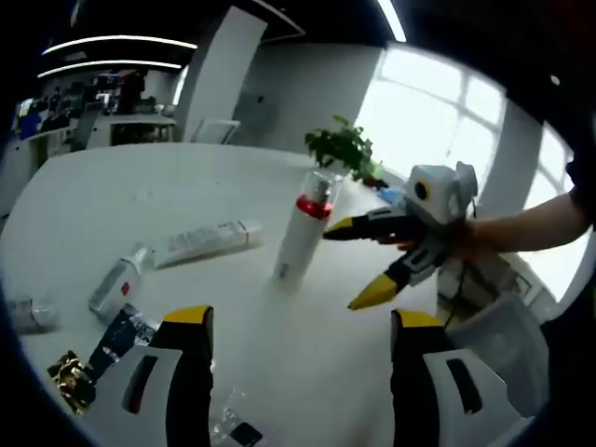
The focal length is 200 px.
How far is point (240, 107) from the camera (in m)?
3.17
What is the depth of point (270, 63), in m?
2.67
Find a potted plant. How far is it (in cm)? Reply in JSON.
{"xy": [345, 146], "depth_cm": 88.4}
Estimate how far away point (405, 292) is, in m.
0.35
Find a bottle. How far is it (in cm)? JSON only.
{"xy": [313, 207], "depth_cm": 22.2}
